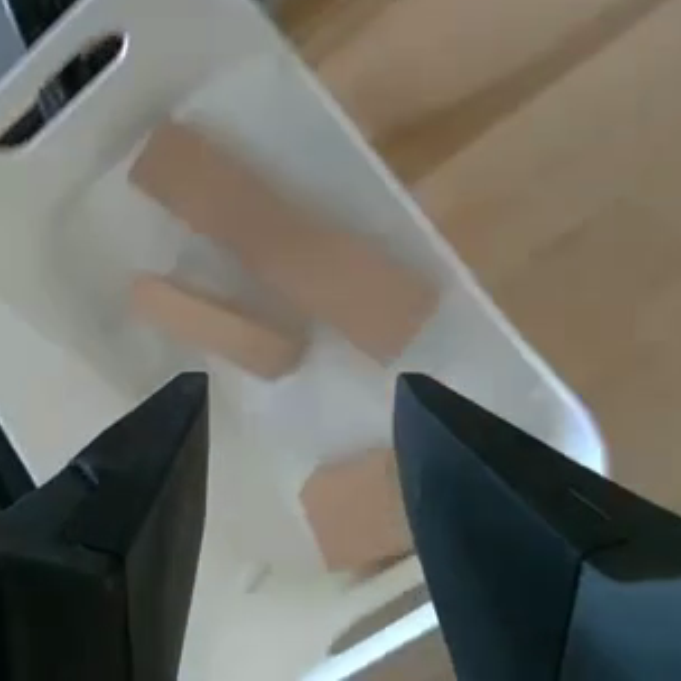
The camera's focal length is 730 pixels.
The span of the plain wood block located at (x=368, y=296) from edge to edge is 0.03 meters.
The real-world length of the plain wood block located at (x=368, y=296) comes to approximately 0.12 meters.
